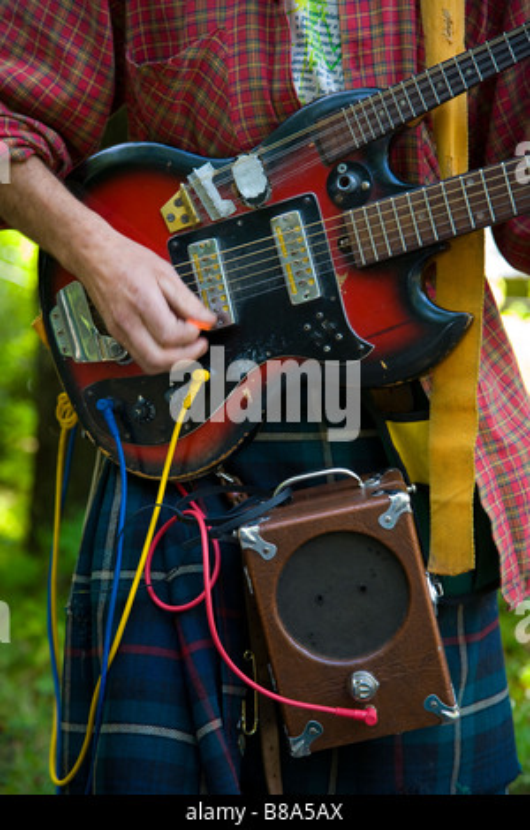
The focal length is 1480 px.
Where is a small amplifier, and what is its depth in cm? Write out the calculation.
Position in the image: (348, 611)
Endpoints: (317, 474), (370, 739)
Apparent size = sqrt((370 - 317)**2 + (739 - 474)**2) = 270 px
True size ~ 26.4 cm
Depth = focal length * true size / apparent size = 1480 * 26.4 / 270 = 144.7 cm
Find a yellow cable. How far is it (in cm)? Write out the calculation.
Position in the image: (135, 581)
Endpoints: (57, 783), (198, 369)
Apparent size = sqrt((198 - 57)**2 + (783 - 369)**2) = 437 px
True size ~ 45.6 cm
Depth = focal length * true size / apparent size = 1480 * 45.6 / 437 = 154.4 cm
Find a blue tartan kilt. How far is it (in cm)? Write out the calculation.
Position in the image: (207, 694)
Endpoints: (69, 613), (511, 737)
Apparent size = sqrt((511 - 69)**2 + (737 - 613)**2) = 459 px
True size ~ 48.3 cm
Depth = focal length * true size / apparent size = 1480 * 48.3 / 459 = 155.7 cm
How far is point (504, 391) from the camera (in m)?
1.64
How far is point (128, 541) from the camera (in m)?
1.57
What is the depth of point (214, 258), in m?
1.56
